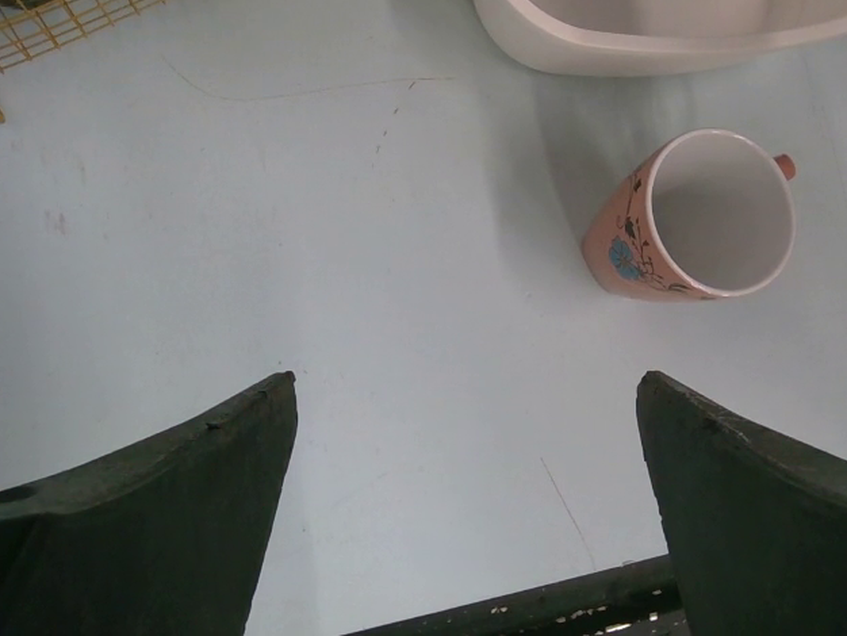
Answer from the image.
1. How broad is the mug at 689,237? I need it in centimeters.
About 9.6 cm.
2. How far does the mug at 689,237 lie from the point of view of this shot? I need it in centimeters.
About 33.3 cm.
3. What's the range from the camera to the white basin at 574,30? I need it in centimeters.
About 29.1 cm.
